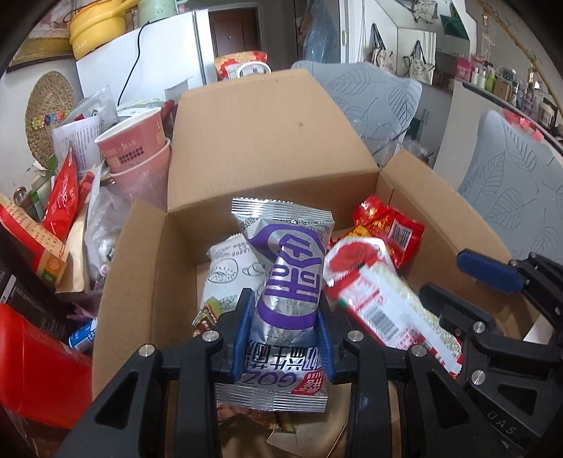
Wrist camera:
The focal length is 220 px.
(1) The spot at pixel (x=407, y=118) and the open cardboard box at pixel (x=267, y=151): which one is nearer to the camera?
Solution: Going with the open cardboard box at pixel (x=267, y=151).
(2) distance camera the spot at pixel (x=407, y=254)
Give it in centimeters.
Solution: 19.0 cm or so.
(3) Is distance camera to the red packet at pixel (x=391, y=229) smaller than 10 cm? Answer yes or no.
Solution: no
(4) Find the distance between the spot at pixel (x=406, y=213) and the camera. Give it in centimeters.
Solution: It's roughly 19.0 cm from the lens.
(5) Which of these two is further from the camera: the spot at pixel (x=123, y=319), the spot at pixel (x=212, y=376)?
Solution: Probably the spot at pixel (x=123, y=319).
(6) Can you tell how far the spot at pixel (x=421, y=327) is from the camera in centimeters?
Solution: Around 13.2 cm.
